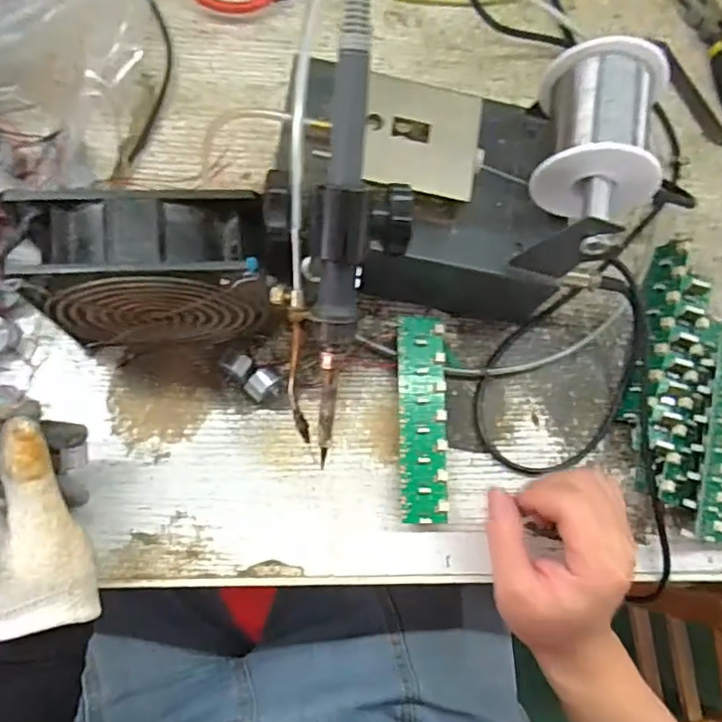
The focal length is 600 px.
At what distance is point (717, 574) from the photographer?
0.401 metres

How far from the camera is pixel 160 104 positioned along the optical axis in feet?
1.438

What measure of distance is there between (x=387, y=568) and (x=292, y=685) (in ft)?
0.497

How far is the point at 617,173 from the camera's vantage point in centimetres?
33.6

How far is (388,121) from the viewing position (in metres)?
0.353

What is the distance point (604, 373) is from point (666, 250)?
10.2cm

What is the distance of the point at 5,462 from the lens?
288 millimetres

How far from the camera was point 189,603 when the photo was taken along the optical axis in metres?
0.497

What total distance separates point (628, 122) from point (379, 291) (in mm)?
173

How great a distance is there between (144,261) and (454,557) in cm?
25.9

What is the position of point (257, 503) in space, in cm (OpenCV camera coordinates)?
(-6.7, 9.4, 37.3)

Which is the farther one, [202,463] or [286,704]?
[286,704]

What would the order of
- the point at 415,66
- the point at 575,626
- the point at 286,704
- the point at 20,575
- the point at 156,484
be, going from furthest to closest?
the point at 415,66 > the point at 286,704 > the point at 156,484 > the point at 575,626 > the point at 20,575

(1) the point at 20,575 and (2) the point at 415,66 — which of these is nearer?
(1) the point at 20,575

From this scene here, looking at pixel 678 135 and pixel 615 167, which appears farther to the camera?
pixel 678 135

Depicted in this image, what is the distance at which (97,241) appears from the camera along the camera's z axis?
0.291 m

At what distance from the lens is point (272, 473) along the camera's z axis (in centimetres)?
38.1

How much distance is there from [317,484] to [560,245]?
20.2 centimetres

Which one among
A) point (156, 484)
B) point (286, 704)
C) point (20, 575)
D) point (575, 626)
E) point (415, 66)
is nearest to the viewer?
point (20, 575)

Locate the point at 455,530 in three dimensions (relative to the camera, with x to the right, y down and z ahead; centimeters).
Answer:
(6.3, 11.5, 38.7)

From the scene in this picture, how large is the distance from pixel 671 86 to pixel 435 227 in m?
0.268

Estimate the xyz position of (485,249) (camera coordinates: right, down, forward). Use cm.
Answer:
(7.4, -6.3, 36.9)

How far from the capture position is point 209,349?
399 millimetres
